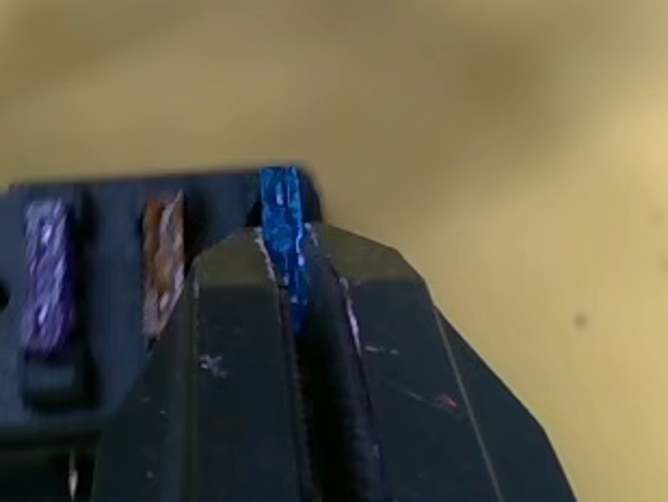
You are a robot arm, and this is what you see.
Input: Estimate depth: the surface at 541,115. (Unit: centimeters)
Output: 16.2 centimeters
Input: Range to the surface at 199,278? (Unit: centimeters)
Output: 7.7 centimeters
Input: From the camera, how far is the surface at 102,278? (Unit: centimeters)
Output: 11.8 centimeters
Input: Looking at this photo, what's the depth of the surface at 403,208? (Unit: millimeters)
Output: 150 millimeters
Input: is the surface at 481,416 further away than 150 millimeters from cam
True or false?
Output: false
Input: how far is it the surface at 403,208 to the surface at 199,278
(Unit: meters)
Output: 0.077 meters
